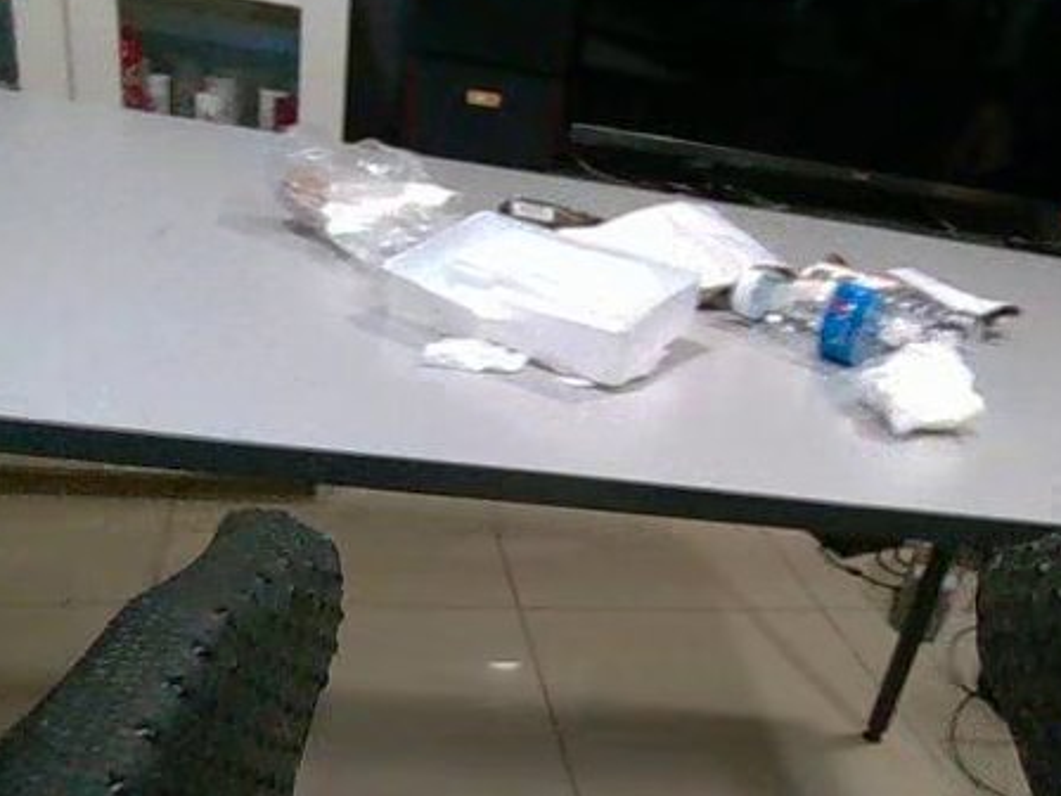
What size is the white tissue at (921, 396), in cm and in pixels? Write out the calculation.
Real span ≈ 4.7 cm
Edge pixels: (898, 350), (937, 429)
Span in the image = √((937 − 898)² + (429 − 350)²) = 88 px
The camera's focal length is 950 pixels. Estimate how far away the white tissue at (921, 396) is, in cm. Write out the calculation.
Depth = focal length × real span ÷ span in the image = 950 × 4.7 ÷ 88 = 50.7 cm
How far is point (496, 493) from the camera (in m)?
0.393
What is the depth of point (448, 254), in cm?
52.9
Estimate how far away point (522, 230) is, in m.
0.553
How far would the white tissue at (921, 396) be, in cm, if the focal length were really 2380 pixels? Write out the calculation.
Depth = focal length × real span ÷ span in the image = 2380 × 4.7 ÷ 88 = 127.1 cm
